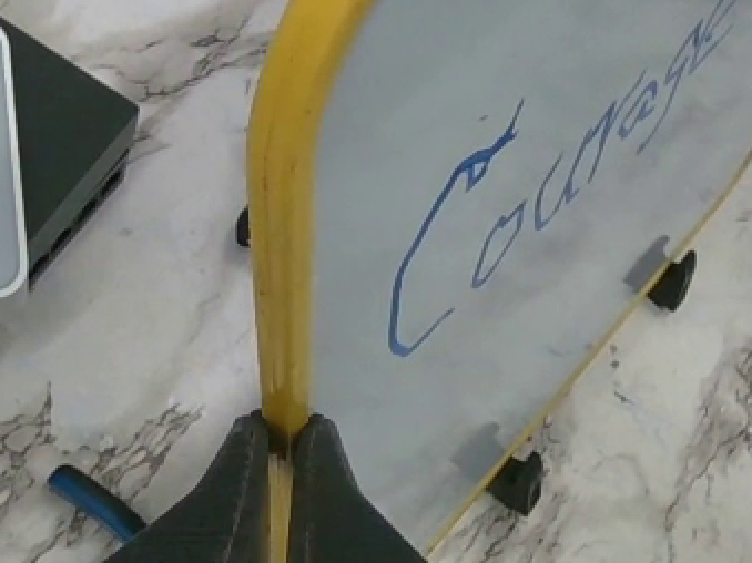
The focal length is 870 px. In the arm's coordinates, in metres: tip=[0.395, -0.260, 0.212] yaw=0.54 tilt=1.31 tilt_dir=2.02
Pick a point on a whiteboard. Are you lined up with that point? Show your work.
Whiteboard: at (560, 80)
Spot straight below the gripper: (289, 440)
Offset right in the image ≈ 0.038 m
Offset up in the image ≈ 0.056 m
Image right, in the arm's axes = (cos(yaw), sin(yaw)) = (cos(0.54), sin(0.54)) = (0.858, 0.514)
Image up, in the arm's axes = (-sin(yaw), cos(yaw)) = (-0.514, 0.858)
Move = offset right × image right + offset up × image up = 0.038 × (0.858, 0.514) + 0.056 × (-0.514, 0.858) = (0.004, 0.068) m
New position = tip + move = (0.395, -0.260) + (0.004, 0.068) = (0.399, -0.192) m
Distance to move = √(0.004² + 0.068²) = 0.068 m
Lined up (within 0.02 m)? 0.068 ≥ 0.02, so no
